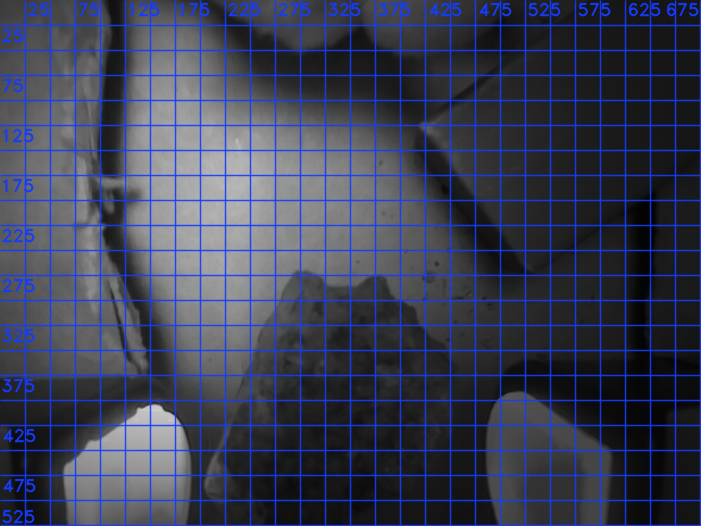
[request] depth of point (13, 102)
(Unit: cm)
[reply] 6.8
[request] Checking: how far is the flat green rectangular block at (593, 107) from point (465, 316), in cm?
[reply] 4.0
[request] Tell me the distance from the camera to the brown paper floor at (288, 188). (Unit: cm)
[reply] 7.5
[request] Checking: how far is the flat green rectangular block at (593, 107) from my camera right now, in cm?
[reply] 6.1
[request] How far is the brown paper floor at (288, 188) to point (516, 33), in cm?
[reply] 5.2
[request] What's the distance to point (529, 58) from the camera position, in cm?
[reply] 6.2
